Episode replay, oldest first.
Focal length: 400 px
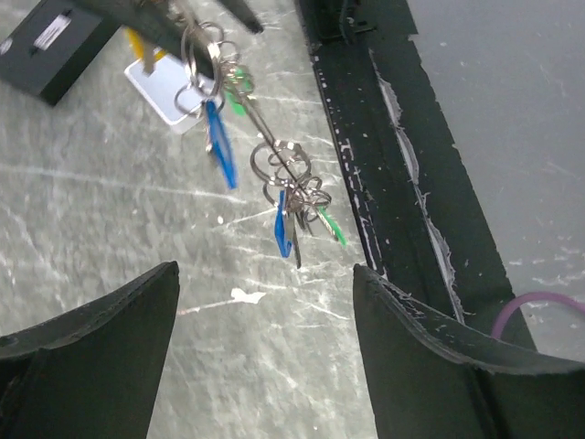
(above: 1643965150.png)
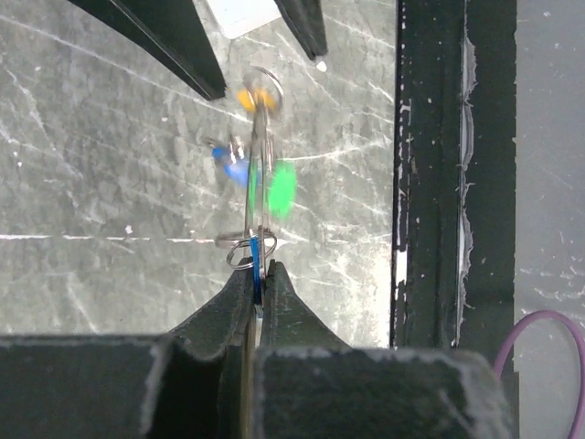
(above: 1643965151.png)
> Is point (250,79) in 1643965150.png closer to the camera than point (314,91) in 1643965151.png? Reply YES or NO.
NO
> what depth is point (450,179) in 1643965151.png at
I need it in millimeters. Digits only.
390
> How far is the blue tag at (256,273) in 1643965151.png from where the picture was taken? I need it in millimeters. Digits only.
124
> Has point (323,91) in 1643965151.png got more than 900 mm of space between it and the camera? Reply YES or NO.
NO
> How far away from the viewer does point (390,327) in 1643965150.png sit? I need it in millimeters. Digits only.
96
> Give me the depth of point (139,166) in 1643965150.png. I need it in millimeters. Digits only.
434
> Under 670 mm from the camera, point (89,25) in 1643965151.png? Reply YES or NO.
YES
